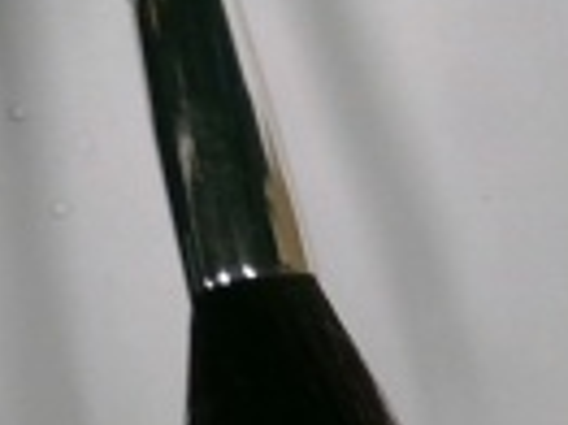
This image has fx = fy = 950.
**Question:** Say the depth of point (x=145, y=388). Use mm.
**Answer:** Somewhere near 208 mm.

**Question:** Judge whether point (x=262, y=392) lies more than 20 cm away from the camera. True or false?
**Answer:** false

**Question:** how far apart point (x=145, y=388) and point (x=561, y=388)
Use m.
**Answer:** Looks like 0.091 m.

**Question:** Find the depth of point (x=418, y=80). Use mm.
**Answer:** 201 mm, roughly.

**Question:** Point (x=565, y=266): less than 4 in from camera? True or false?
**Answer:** false

